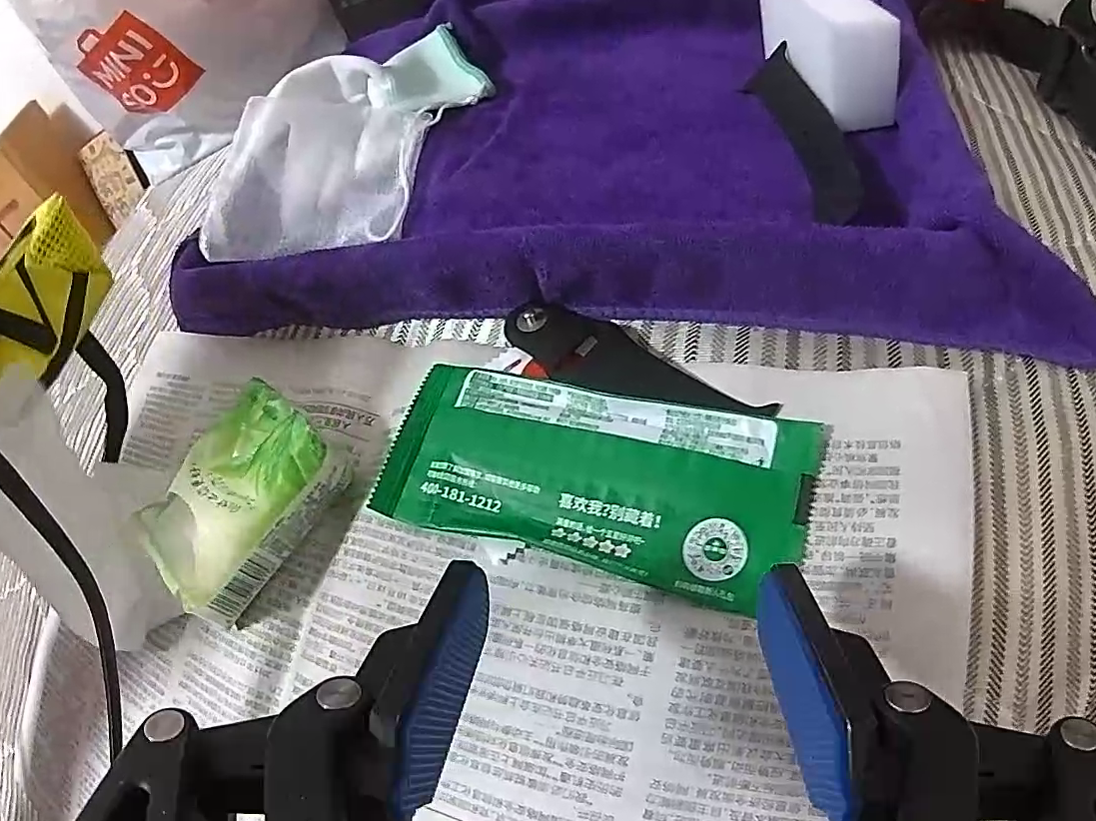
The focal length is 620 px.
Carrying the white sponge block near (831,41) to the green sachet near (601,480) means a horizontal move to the left in the frame.
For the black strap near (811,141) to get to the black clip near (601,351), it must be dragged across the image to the left.
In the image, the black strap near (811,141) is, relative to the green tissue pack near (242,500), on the right.
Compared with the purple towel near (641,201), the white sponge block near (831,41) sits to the right in the photo.
